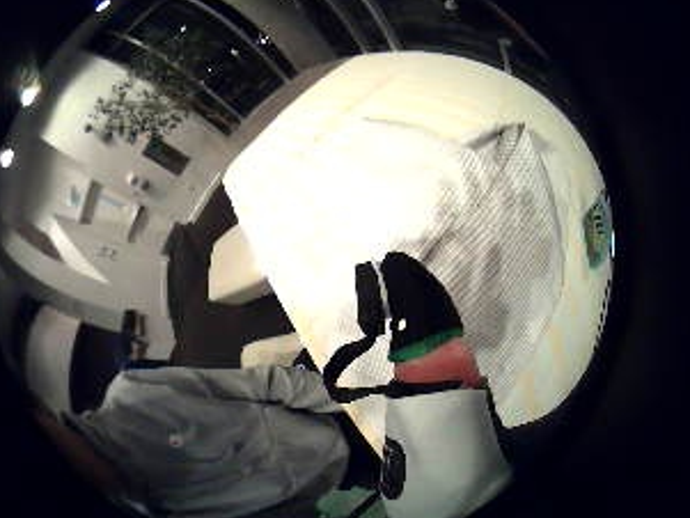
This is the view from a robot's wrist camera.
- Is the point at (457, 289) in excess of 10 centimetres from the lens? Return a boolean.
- true
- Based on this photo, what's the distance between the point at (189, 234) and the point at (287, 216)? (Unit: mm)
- 3219 millimetres
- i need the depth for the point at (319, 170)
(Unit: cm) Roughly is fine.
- 34 centimetres
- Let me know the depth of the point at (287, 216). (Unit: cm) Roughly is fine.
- 34 centimetres
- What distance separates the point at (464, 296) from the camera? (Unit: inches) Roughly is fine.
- 7 inches
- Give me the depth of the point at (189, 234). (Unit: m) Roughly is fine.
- 2.30 metres
